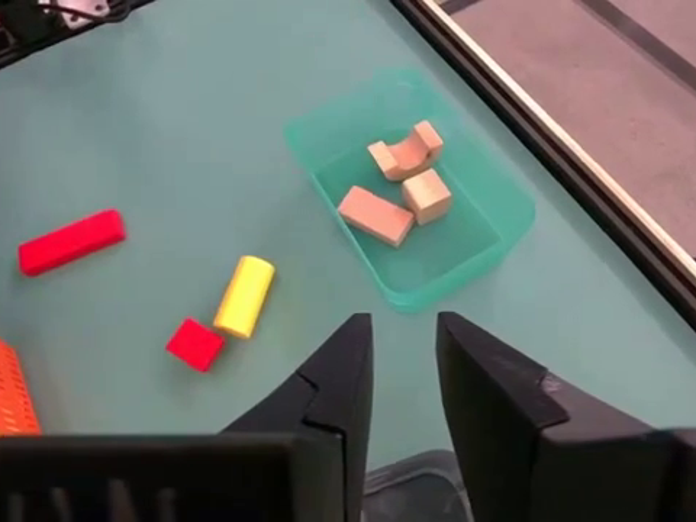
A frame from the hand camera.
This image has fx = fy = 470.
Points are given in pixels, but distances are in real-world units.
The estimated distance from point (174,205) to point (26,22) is 30.0cm.
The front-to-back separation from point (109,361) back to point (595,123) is 104.8cm.
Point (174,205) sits 45.4cm from the camera.
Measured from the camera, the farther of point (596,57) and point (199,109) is point (596,57).
